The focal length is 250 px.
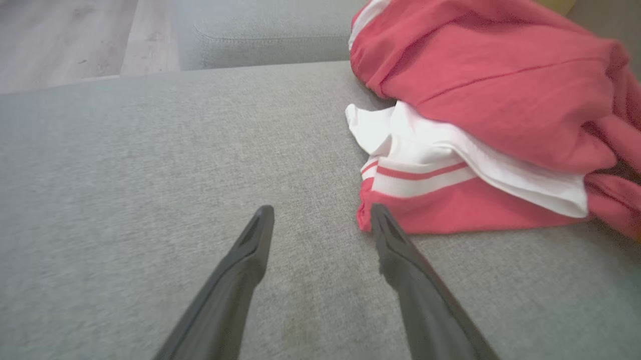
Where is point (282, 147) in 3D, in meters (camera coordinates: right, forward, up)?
(-0.027, 0.176, 0.032)

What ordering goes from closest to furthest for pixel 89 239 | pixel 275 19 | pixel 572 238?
pixel 89 239, pixel 572 238, pixel 275 19

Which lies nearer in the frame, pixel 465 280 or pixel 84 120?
pixel 465 280

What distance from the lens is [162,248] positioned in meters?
0.12

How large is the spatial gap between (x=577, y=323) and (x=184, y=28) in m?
0.64

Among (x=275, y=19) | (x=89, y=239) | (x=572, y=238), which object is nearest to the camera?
(x=89, y=239)

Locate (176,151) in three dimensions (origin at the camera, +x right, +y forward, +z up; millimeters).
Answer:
(-96, 162, 26)

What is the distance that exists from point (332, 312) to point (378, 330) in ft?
0.07

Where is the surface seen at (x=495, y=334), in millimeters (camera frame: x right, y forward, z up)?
(86, 117, -71)

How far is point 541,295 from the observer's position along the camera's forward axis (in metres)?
0.13

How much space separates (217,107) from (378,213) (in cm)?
17.0

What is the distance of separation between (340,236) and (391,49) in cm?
15.8

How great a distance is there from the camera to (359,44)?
0.23 m

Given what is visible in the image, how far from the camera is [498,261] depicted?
141 mm

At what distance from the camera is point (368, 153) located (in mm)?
165

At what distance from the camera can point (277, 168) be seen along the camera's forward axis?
0.532 ft

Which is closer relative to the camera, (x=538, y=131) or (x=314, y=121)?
(x=538, y=131)

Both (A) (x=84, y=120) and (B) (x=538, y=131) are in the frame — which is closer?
(B) (x=538, y=131)

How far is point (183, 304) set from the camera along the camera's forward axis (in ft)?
0.35

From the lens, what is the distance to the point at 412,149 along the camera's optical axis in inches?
5.12

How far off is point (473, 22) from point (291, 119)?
0.480 feet

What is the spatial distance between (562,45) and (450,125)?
0.246ft

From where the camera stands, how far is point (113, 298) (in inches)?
4.09
